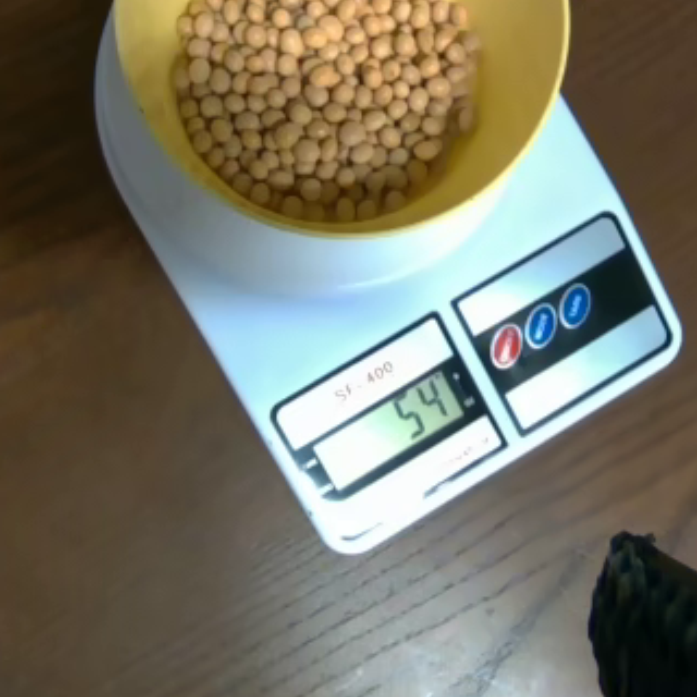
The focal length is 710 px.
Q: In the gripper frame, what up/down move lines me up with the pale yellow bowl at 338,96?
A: Up: 4.4 centimeters.
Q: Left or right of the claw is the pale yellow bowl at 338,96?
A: Right.
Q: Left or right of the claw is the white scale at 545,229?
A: Right.
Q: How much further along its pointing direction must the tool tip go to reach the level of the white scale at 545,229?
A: 16.9 centimeters.
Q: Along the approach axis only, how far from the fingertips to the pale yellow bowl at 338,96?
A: 15.4 centimeters.
